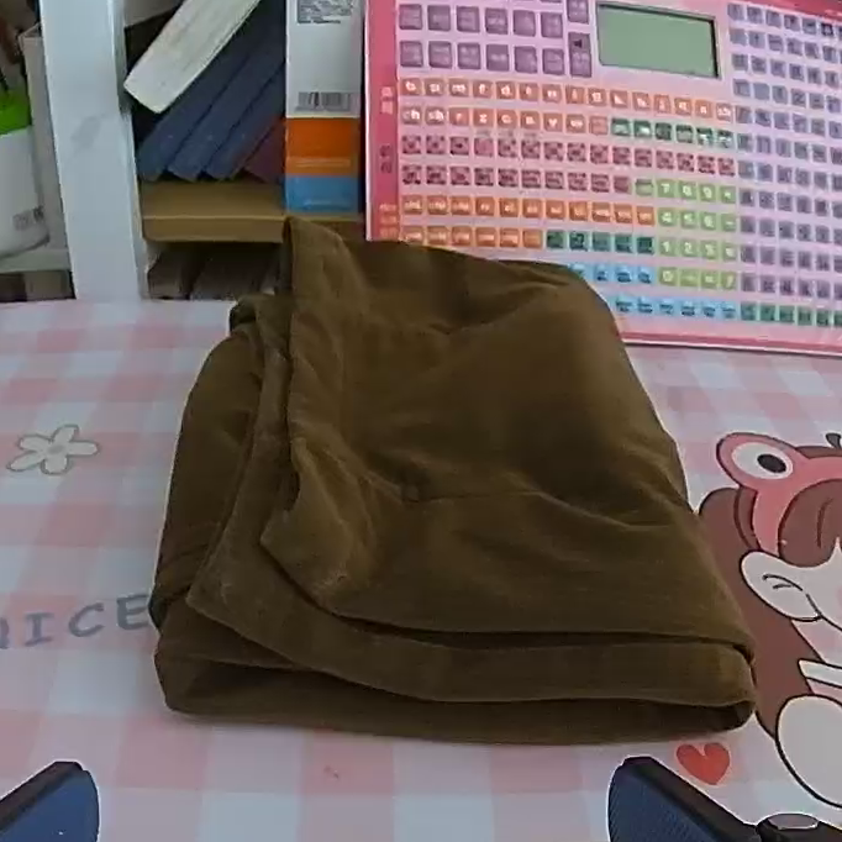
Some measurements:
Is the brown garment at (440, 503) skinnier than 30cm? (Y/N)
Y
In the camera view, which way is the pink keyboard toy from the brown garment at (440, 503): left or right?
right
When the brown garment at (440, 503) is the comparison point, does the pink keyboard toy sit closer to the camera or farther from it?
farther
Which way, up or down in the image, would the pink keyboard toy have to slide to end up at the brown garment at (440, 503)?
down
